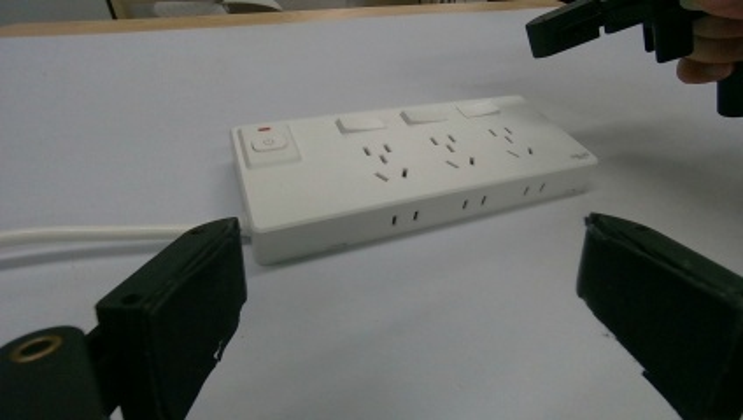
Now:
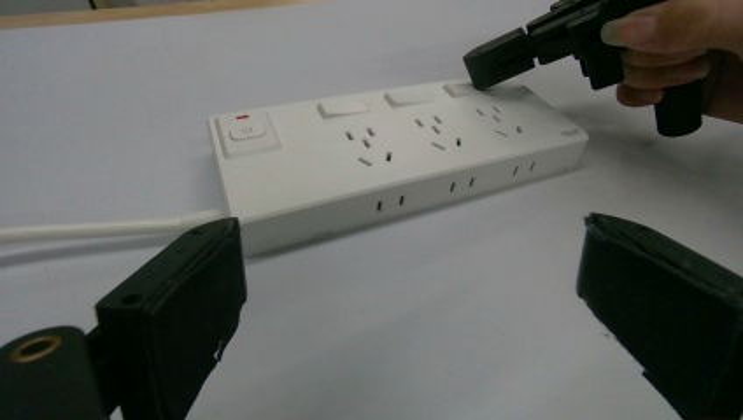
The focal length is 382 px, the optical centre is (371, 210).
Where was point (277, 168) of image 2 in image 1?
[297, 180]
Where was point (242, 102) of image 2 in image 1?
[263, 114]
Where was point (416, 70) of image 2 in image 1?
[430, 89]
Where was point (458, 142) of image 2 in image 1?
[471, 161]
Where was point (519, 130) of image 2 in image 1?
[530, 151]
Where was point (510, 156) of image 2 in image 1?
[522, 177]
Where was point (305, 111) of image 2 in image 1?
[325, 125]
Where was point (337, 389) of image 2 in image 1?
[349, 396]
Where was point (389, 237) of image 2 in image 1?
[402, 250]
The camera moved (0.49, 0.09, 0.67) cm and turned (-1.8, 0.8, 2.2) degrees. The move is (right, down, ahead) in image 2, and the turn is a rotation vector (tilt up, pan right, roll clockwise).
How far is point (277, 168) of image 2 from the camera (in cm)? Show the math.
In image 1: (297, 180)
Lens distortion: small
Without the rotation = (297, 180) rotated by (1.8, -0.8, -2.2) degrees = (290, 171)
Disparity in x = 290 - 277 = 13 px
Pixels from centre = 290 - 371 = -81 px
Depth = (focal length * move right - pixels from centre * move ahead) / disparity = (382 * 0.49 - (-81) * 0.67) / 13 = (187.18 - (-54.27)) / 13 = 241.45 / 13 = 18.6 cm
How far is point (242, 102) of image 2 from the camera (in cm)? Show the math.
In image 1: (263, 114)
Lens distortion: small
Without the rotation = (263, 114) rotated by (1.8, -0.8, -2.2) degrees = (252, 105)
Disparity in x = 252 - 242 = 10 px
Pixels from centre = 252 - 371 = -119 px
Depth = (focal length * move right - pixels from centre * move ahead) / disparity = (382 * 0.49 - (-119) * 0.67) / 10 = (187.18 - (-79.73)) / 10 = 266.91 / 10 = 26.7 cm
